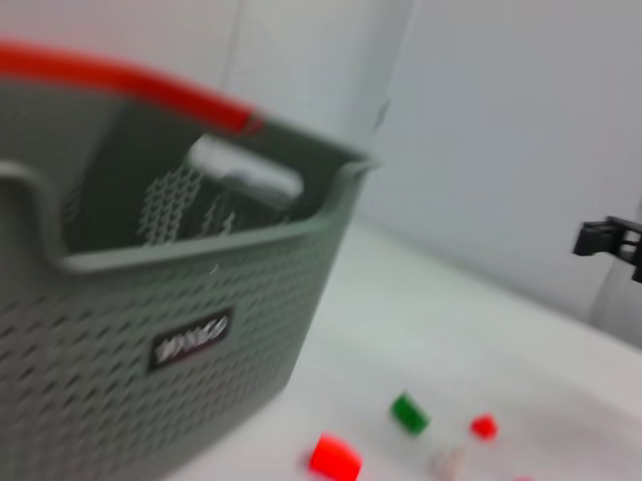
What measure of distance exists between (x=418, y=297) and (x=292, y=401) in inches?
13.65

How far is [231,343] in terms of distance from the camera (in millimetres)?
338

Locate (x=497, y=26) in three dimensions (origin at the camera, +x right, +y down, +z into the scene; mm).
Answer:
(263, -315, 890)

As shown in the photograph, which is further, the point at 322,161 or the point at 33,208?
the point at 322,161

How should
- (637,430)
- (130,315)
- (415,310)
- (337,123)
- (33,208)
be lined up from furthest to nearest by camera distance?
(337,123) > (415,310) > (637,430) > (130,315) > (33,208)

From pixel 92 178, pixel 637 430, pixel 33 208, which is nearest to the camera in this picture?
pixel 33 208

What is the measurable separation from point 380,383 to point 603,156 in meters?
0.527

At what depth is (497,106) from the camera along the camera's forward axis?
2.970ft

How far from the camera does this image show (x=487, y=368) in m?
0.631

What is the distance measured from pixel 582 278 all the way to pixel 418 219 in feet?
0.830

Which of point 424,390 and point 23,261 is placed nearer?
point 23,261

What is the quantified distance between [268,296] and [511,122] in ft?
2.181

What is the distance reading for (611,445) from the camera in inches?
21.91

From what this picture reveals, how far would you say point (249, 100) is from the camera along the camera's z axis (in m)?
0.688

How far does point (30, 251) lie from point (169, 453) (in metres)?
0.174

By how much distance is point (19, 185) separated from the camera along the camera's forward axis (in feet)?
0.594

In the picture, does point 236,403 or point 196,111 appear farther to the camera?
point 196,111

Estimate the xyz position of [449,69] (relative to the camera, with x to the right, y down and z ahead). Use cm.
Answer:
(20.4, -26.4, 92.7)

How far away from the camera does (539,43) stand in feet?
2.851

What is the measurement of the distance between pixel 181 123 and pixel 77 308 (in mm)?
314

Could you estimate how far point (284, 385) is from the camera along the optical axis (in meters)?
0.454

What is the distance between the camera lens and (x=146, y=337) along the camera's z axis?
271 millimetres

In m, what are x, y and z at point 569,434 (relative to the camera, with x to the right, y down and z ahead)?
(0.228, 0.171, 0.553)
